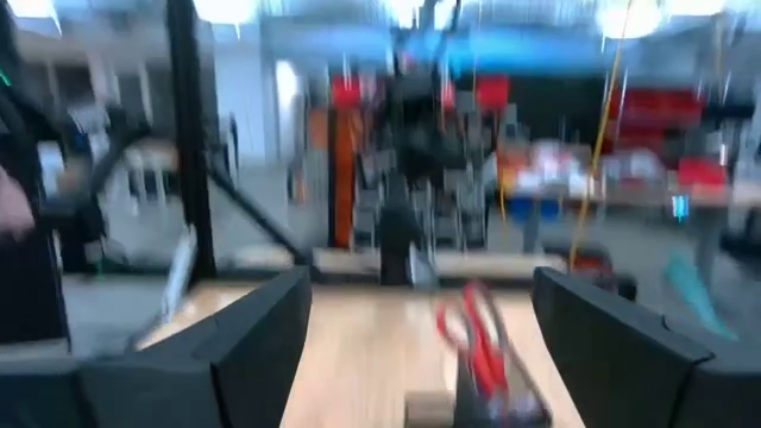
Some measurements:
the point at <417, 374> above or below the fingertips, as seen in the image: below
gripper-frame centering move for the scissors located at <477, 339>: right: 7.9 cm / down: 18.0 cm
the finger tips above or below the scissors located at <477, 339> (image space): above
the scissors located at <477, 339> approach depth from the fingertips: 20.1 cm
